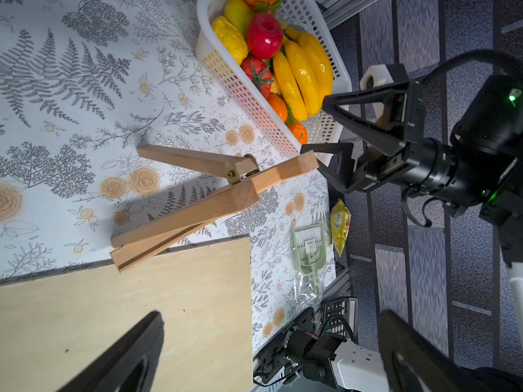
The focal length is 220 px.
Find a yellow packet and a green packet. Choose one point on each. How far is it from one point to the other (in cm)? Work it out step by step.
Yellow packet: at (338, 221), depth ≈ 63.1 cm
Green packet: at (308, 248), depth ≈ 58.6 cm
Gap across the image ≈ 11.4 cm
Depth gap = 63.1 - 58.6 = 4.5 cm
Total distance = sqrt(gap across the image^2 + depth gap^2) = sqrt(11.4^2 + 4.5^2) = 12.3 cm
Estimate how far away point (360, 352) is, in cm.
43.4
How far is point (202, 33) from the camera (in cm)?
31.5
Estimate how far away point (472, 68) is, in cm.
46.0
